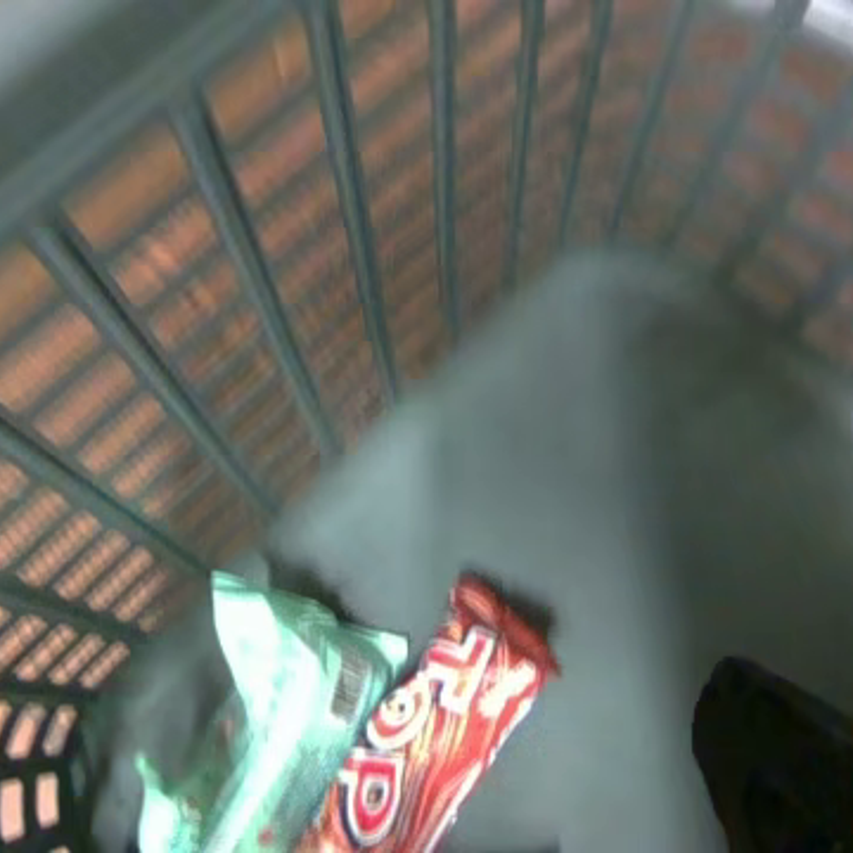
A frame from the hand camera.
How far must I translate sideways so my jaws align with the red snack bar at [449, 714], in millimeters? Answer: I'd say 46 mm to the right.
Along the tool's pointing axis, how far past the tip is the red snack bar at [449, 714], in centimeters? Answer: 14 cm ahead.
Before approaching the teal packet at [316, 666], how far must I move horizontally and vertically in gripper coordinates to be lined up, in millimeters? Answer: Move 2 mm to the left and 132 mm down.
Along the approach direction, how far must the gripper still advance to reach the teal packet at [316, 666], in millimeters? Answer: 146 mm forward.
